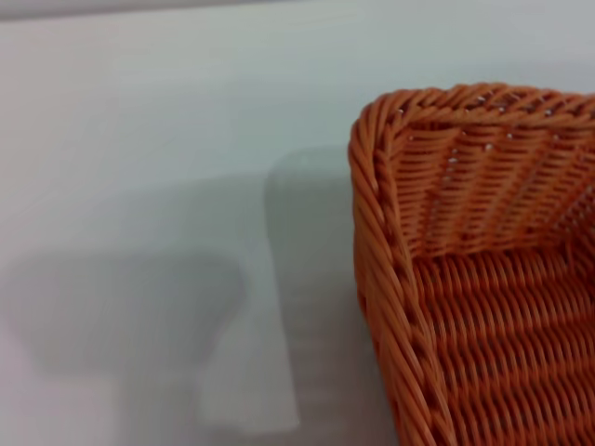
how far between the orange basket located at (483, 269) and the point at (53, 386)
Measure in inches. Around 10.0 inches.
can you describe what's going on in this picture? an orange-brown woven basket sits at the right side on a plain pale surface, and part of it is cut off by the edge of the photo. it looks empty in the part that's visible. soft grey shadows fall across the surface to its left.
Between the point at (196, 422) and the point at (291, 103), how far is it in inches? It comes to 8.7 inches.
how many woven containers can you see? there's just one.
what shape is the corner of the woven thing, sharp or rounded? softly rounded
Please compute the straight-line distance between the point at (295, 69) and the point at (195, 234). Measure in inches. 6.0 inches or so.
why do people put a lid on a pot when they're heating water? it keeps the heat in so the water boils faster.
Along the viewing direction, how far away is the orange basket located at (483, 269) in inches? 13.8 inches or so.
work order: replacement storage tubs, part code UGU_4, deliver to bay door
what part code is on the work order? the part code is UGU_4.
